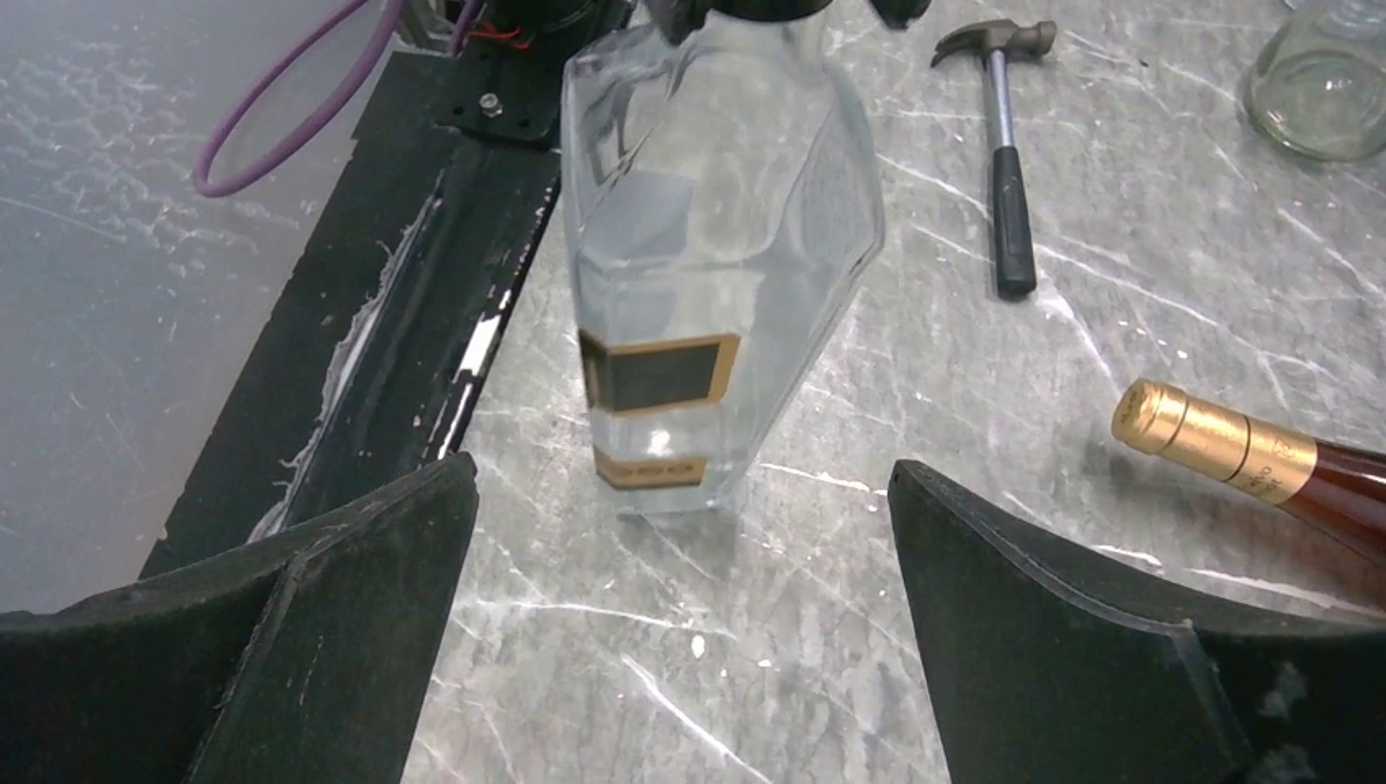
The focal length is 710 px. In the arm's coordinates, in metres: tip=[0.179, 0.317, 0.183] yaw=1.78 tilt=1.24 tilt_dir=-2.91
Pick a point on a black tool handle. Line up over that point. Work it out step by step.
Black tool handle: pixel (1007, 187)
Going straight down, the gripper lands at: (712, 575)
Gap right in the picture ≈ 0.150 m
Gap up in the picture ≈ 0.189 m
Picture right, in the arm's axes = (cos(yaw), sin(yaw)) = (cos(1.78), sin(1.78)) = (-0.208, 0.978)
Picture up, in the arm's axes = (-sin(yaw), cos(yaw)) = (-0.978, -0.208)
Move = gap right × picture right + gap up × picture up = 0.150 × (-0.208, 0.978) + 0.189 × (-0.978, -0.208) = (-0.216, 0.107) m
New position = tip + move = (0.179, 0.317) + (-0.216, 0.107) = (-0.037, 0.424) m
Distance to move = √((-0.216)² + 0.107²) = 0.241 m
Lined up already (within 0.02 m)? 0.241 ≥ 0.02, so no
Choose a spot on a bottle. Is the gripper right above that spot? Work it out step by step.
Bottle: pixel (1316, 477)
Going straight down, the gripper lands at: (712, 575)
Gap right in the picture ≈ 0.228 m
Gap up in the picture ≈ 0.028 m
Picture right, in the arm's axes = (cos(yaw), sin(yaw)) = (cos(1.78), sin(1.78)) = (-0.208, 0.978)
Picture up, in the arm's axes = (-sin(yaw), cos(yaw)) = (-0.978, -0.208)
Move = gap right × picture right + gap up × picture up = 0.228 × (-0.208, 0.978) + 0.028 × (-0.978, -0.208) = (-0.075, 0.217) m
New position = tip + move = (0.179, 0.317) + (-0.075, 0.217) = (0.104, 0.534) m
Distance to move = √((-0.075)² + 0.217²) = 0.230 m
Lined up (within 0.02 m)? 0.230 ≥ 0.02, so no
